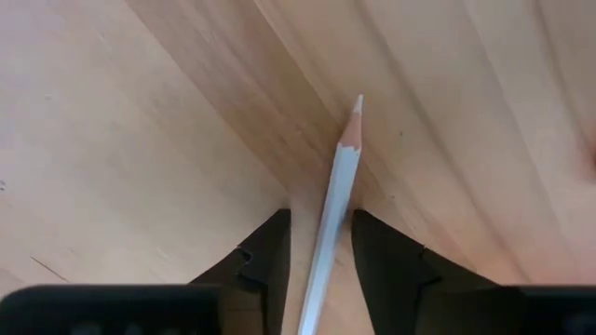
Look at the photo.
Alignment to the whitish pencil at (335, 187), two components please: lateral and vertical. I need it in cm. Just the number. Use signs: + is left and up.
(-0.1, +1.9)
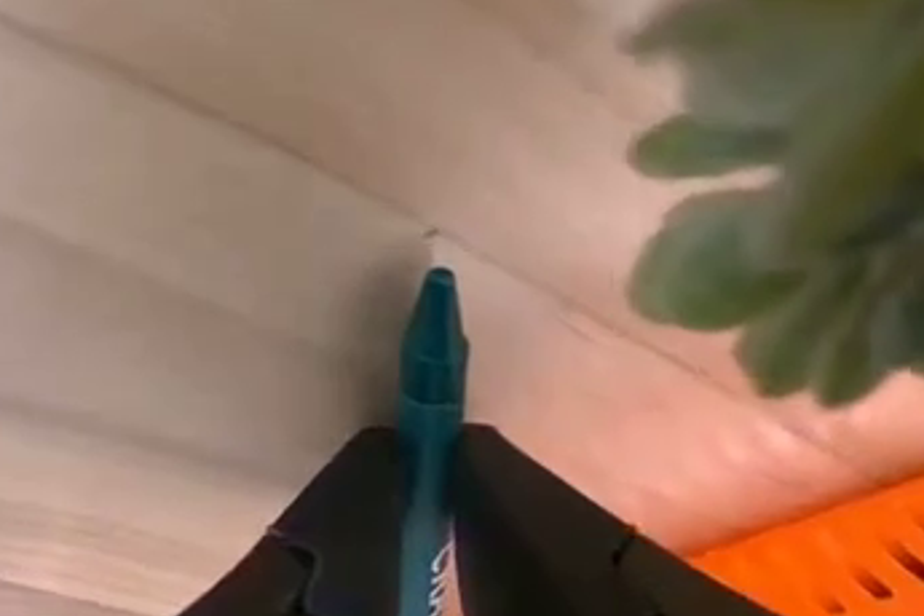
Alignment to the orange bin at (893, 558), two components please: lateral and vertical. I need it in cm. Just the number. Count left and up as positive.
(-6.7, -2.1)
